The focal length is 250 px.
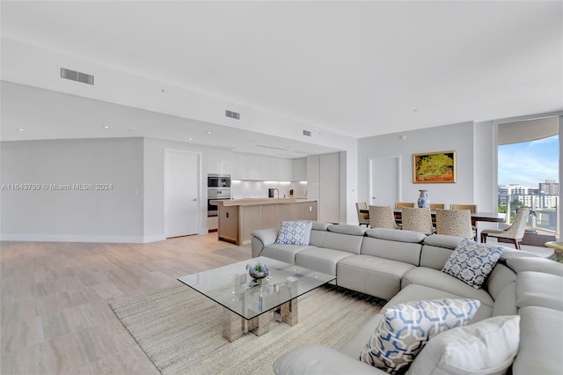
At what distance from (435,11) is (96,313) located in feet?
14.1

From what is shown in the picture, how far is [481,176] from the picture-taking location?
19.3ft

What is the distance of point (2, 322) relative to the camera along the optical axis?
2.38m

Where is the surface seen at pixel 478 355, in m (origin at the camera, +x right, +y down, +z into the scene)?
(0.62, 0.53, 0.80)

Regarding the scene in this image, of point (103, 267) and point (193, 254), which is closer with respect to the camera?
point (103, 267)

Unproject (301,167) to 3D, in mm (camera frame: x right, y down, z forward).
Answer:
(744, -744, 9539)

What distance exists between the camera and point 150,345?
2.04 metres

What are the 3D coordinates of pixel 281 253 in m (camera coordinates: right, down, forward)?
(0.01, 0.91, 3.48)

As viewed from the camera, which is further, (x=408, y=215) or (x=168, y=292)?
(x=408, y=215)

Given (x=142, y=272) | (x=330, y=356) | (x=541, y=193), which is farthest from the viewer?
(x=541, y=193)

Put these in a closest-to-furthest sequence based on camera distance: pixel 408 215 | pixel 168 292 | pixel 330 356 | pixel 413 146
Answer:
pixel 330 356, pixel 168 292, pixel 408 215, pixel 413 146

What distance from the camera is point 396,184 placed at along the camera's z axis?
23.5 ft

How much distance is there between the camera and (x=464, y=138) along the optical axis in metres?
6.02

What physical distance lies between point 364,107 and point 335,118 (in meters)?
0.87

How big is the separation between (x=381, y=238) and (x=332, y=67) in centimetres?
226

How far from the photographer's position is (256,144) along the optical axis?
6719mm

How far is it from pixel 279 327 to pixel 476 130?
6.44 metres

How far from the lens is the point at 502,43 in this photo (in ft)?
9.04

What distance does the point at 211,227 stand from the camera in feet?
23.6

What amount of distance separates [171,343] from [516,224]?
5.24 m

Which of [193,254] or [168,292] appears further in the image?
[193,254]

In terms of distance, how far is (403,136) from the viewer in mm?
6961

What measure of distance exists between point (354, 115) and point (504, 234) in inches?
135
